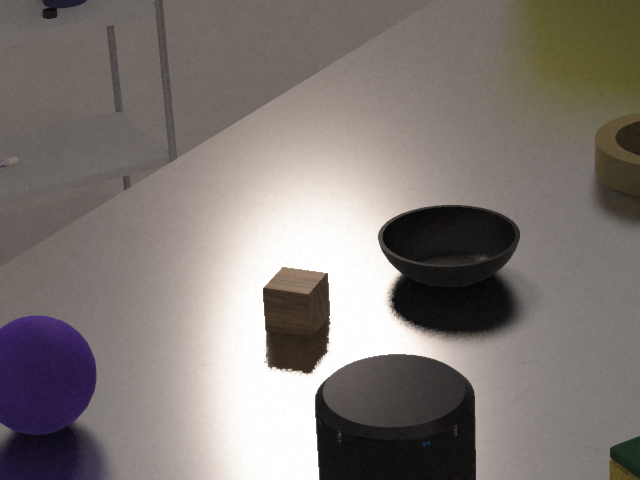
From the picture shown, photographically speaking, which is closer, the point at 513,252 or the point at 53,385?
the point at 53,385

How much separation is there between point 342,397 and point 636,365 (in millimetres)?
289

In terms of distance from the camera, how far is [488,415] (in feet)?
3.337

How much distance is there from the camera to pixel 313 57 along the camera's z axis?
12.254 feet

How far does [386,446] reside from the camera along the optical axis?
80.4 cm

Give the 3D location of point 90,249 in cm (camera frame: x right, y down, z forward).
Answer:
(-15.7, 0.6, 123.6)

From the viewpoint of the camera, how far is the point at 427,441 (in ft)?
2.642

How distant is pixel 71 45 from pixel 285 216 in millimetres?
2689

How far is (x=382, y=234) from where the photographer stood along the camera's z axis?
1.172 metres

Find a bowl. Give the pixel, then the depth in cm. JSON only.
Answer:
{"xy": [449, 244], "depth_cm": 120.1}

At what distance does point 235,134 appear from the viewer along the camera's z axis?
140.8cm

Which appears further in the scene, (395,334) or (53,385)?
(395,334)

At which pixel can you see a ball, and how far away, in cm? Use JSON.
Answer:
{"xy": [43, 375], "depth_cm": 98.5}

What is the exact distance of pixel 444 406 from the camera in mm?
818

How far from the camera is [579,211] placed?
49.26 inches

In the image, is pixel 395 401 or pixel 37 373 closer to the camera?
pixel 395 401

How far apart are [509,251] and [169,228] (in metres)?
0.254

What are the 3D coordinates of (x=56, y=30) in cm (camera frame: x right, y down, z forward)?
(-36.7, -29.1, 251.7)

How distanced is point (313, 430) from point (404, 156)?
38.6cm
